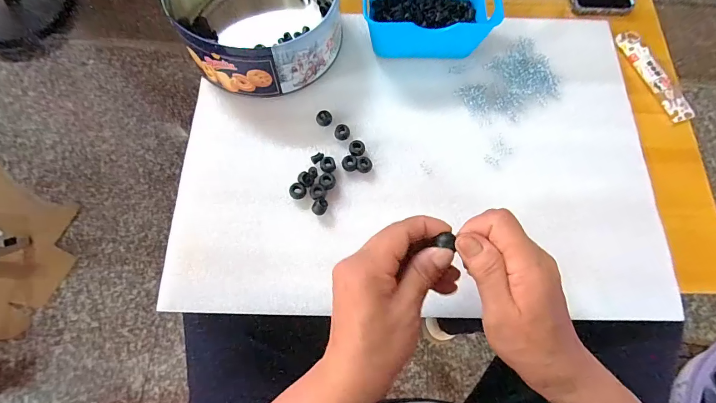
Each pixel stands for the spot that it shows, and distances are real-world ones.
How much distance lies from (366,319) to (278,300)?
0.533 ft

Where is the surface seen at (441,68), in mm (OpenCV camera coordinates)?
(103, -165, 449)

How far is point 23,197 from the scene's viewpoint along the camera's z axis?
98.1 cm

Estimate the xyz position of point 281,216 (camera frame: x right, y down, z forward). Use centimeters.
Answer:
(-8.1, 1.6, 38.7)

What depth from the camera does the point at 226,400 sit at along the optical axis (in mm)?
421

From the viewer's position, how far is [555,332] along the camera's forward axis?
228mm

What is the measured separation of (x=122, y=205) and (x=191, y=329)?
690 mm

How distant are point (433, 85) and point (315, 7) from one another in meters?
0.20

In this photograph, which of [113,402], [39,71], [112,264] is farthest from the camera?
[39,71]

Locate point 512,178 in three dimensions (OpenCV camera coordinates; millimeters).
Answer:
(172, -26, 407)

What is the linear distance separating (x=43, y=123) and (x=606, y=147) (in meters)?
1.34

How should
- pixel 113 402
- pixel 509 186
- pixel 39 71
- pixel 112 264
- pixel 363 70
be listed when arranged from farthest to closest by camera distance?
pixel 39 71 → pixel 112 264 → pixel 113 402 → pixel 363 70 → pixel 509 186

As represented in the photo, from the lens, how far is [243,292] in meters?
0.36

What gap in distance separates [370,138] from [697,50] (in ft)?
3.94

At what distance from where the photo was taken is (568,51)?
445 mm

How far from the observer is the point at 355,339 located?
0.745ft

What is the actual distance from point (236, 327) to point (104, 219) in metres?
0.72

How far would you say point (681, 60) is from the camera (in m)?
1.08

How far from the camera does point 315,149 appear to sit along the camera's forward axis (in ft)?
1.35

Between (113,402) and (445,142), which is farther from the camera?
(113,402)

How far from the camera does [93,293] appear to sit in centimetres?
88.0

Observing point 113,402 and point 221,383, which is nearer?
point 221,383

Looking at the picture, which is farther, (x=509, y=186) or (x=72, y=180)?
(x=72, y=180)
